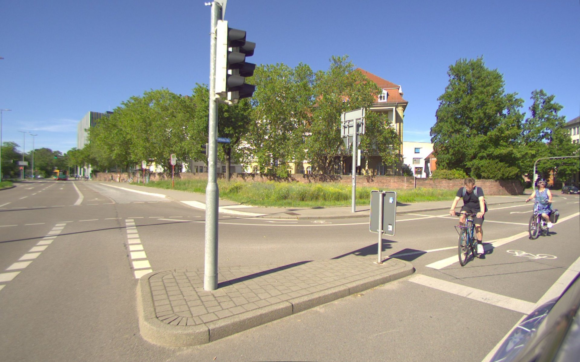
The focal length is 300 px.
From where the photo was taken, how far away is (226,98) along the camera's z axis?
12.5 feet

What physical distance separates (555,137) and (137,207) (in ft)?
178

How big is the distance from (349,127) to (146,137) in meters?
55.6

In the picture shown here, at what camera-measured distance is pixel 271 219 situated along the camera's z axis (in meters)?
12.0

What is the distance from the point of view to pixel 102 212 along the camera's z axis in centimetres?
1173

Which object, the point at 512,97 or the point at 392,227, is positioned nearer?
the point at 392,227

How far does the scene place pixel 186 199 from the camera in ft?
59.2

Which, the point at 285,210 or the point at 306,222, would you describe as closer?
the point at 306,222

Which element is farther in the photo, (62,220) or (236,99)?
(62,220)

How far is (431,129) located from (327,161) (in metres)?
41.1

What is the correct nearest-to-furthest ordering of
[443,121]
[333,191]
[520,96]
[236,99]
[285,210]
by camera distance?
[236,99], [285,210], [333,191], [520,96], [443,121]

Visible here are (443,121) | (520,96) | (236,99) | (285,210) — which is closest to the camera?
(236,99)

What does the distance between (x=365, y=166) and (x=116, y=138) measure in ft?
153

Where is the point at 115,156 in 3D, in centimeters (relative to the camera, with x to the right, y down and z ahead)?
(-3650, -436, 6429)

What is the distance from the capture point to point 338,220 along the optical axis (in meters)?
12.2

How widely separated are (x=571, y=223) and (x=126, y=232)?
16484 millimetres

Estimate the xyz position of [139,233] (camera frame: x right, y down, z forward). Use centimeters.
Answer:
(-387, 142, 792)

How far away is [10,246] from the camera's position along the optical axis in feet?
20.8

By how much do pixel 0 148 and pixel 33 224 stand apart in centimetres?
5942

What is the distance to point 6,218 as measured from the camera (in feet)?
34.1

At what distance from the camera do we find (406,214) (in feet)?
51.0

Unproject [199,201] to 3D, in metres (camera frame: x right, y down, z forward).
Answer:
(-5.04, 1.31, 17.37)

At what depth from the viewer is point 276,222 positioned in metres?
11.2
